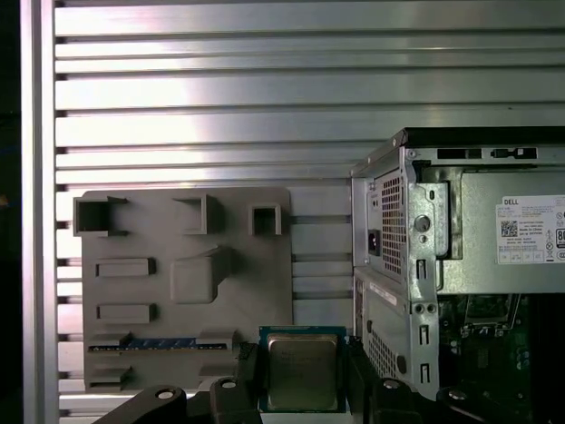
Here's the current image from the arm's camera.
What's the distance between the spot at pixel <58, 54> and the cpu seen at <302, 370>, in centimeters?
42.2 cm

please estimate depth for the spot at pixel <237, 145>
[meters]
0.386 m

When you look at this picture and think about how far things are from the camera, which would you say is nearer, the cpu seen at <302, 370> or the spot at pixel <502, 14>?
The cpu seen at <302, 370>

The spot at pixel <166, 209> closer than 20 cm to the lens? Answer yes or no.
No

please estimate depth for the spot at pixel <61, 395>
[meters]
0.375 m

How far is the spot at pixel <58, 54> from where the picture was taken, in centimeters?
38.9 cm

